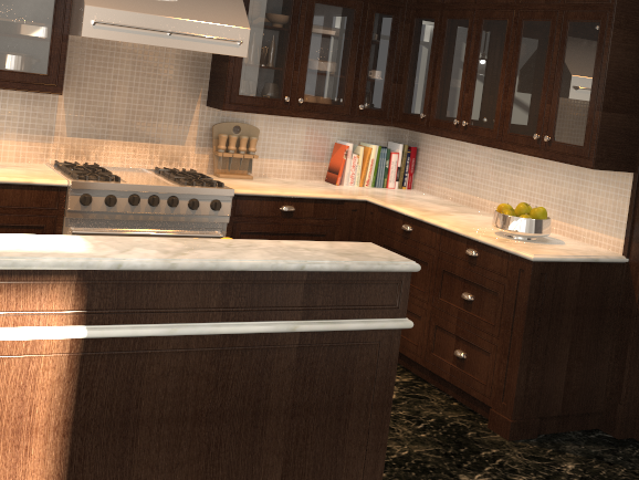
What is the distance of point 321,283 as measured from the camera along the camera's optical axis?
9.85ft

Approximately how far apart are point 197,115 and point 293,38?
0.78m

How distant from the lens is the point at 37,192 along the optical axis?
17.3 ft

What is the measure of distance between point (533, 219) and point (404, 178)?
72.1 inches

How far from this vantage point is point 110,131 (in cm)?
596

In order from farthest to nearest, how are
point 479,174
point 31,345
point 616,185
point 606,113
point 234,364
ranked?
1. point 479,174
2. point 616,185
3. point 606,113
4. point 234,364
5. point 31,345

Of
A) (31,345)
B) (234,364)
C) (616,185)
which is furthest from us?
(616,185)

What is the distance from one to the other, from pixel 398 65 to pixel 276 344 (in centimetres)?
375

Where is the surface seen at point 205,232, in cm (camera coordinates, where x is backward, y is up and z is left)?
(-569, 5, 65)

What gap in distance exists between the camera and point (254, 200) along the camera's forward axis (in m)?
5.80

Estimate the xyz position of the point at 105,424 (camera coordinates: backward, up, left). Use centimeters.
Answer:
(-280, -49, 58)

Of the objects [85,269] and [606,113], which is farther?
[606,113]

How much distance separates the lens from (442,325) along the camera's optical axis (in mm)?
5340

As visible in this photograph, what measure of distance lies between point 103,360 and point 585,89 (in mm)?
2973

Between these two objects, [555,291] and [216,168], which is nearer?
[555,291]

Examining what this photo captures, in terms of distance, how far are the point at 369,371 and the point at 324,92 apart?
3330 mm

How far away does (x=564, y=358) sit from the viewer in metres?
4.86

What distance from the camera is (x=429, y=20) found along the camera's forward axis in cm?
609

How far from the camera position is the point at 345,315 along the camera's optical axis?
3.05 m

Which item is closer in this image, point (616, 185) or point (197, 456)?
point (197, 456)

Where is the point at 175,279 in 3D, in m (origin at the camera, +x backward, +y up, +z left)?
(-2.79, -0.10, 0.40)

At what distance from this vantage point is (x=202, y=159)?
20.5 ft

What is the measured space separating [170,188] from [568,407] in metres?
2.42
